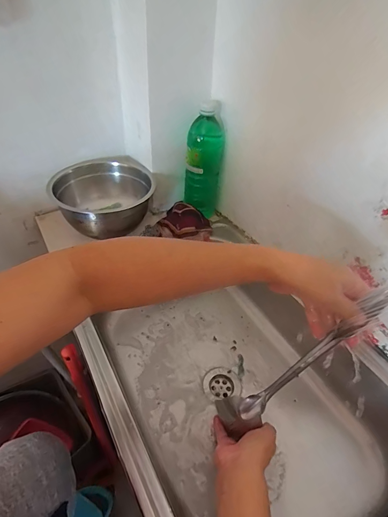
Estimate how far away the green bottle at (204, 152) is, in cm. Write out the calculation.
Edges: (211, 100), (205, 216)
Physical size ≈ 26.4 cm
Size in pixels = √((211 - 205)² + (216 - 100)²) = 116 px
Focal length ≈ 310 px
Distance = focal length · physical size / size in pixels = 310 · 26.4 / 116 = 70.6 cm
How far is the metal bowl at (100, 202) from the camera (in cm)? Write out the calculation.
Edges: (46, 187), (155, 187)
Physical size ≈ 24.0 cm
Size in pixels = 155 - 46 = 109 px
Distance = focal length · physical size / size in pixels = 310 · 24.0 / 109 = 68.3 cm
